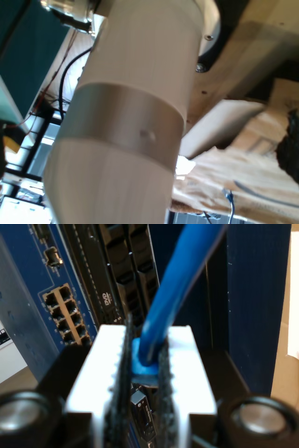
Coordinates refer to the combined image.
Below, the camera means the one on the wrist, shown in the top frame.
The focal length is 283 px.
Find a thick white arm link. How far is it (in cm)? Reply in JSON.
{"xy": [121, 130], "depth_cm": 17.4}
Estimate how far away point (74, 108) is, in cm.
19.2
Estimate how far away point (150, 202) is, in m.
0.168
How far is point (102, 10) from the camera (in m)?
0.237
